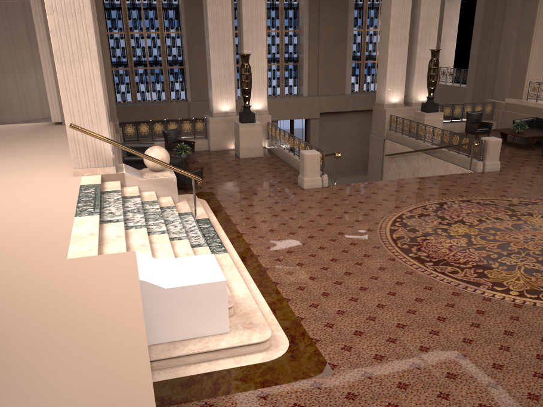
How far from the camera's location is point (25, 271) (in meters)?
5.70

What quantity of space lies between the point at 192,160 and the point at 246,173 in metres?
1.43

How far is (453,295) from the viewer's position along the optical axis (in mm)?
7040

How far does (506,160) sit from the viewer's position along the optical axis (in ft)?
48.3

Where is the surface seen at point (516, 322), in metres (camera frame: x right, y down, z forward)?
(3.02, 1.46, 6.32)

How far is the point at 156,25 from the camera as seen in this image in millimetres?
22370

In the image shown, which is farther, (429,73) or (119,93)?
(119,93)

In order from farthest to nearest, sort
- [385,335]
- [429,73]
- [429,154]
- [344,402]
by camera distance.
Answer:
[429,73], [429,154], [385,335], [344,402]

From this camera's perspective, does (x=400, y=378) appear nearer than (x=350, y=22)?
Yes

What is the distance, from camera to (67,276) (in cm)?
556

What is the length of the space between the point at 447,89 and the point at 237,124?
11624 millimetres

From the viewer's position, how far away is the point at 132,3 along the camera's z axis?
21937 millimetres

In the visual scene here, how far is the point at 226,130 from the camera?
16532 millimetres

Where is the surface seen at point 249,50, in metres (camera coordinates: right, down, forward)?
(-0.64, -4.52, 16.36)

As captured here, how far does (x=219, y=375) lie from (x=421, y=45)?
50.0 feet

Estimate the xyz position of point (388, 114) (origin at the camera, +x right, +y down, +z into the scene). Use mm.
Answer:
(3896, -2910, 17898)

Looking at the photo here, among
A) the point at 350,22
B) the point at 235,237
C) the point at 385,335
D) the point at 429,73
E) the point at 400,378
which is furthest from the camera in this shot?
the point at 350,22

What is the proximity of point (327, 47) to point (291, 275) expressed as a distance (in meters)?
18.1

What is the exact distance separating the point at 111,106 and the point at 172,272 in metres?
10.9

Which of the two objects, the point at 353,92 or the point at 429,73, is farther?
the point at 353,92

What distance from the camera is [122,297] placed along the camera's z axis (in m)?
5.06

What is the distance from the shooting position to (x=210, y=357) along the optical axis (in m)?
5.65

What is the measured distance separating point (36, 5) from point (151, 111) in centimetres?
795
